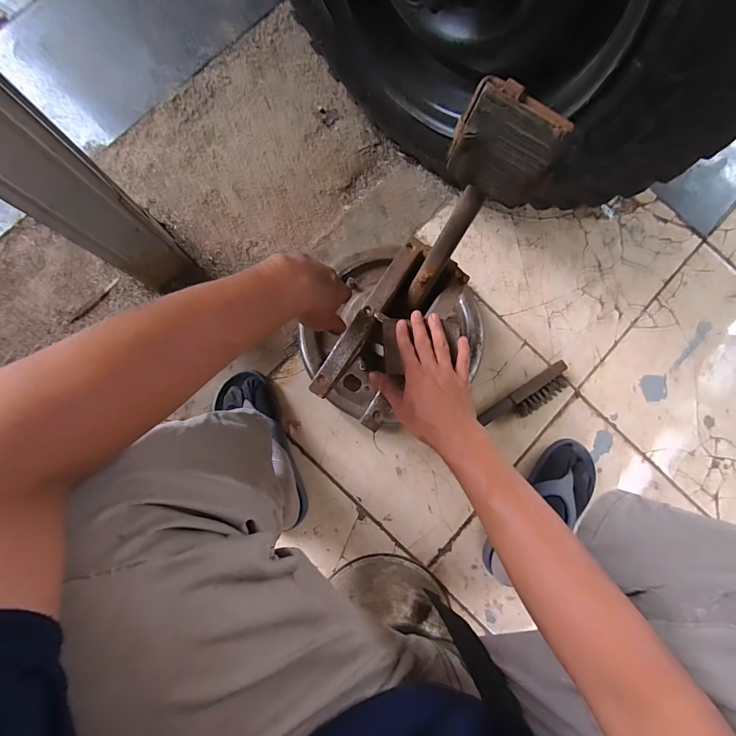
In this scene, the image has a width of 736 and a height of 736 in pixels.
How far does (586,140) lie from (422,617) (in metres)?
0.60

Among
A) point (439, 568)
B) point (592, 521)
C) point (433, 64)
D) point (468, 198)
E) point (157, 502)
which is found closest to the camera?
point (157, 502)

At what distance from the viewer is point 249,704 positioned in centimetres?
18.4

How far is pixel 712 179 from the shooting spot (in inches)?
27.87

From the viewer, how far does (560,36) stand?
0.40m

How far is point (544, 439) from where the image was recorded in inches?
25.72

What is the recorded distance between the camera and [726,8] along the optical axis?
25.3 centimetres

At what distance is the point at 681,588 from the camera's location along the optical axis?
0.34m

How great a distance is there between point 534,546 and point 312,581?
0.18m

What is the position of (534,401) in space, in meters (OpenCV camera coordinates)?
(0.280, 0.056, 0.618)

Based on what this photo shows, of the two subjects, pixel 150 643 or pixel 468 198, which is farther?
pixel 468 198

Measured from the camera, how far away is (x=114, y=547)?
0.487 feet

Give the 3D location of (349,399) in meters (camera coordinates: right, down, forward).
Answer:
(-0.030, 0.051, 0.586)

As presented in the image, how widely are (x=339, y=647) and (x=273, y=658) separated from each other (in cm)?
8.5

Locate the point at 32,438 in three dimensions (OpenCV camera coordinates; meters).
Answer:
(-0.122, 0.026, 0.134)

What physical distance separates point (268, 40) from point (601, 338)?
0.83 meters

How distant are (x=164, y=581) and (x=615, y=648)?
0.29m

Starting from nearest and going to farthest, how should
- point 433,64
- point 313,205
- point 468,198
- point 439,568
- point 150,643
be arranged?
point 150,643
point 468,198
point 433,64
point 439,568
point 313,205

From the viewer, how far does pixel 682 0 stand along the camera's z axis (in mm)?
269

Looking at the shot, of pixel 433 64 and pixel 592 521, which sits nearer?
pixel 592 521

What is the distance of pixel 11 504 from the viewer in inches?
4.81

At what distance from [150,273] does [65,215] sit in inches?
5.91

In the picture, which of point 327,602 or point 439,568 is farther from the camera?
point 439,568
